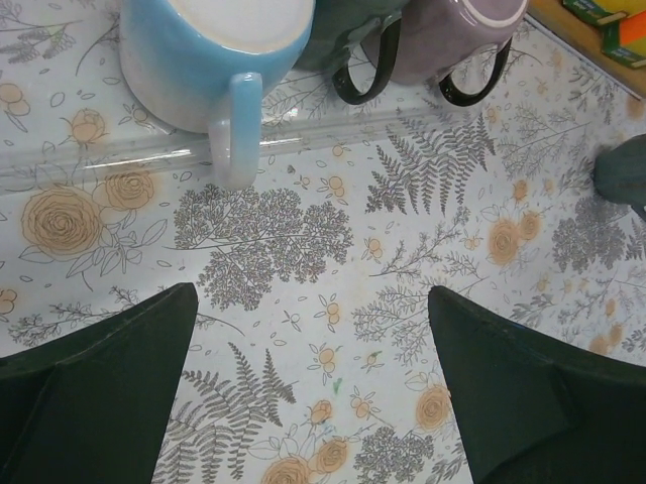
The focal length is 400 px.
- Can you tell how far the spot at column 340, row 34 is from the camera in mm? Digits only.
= 233
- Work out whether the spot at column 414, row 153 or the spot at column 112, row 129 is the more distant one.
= spot at column 414, row 153
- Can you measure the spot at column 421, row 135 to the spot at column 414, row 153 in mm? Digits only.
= 17
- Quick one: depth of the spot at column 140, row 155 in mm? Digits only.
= 238
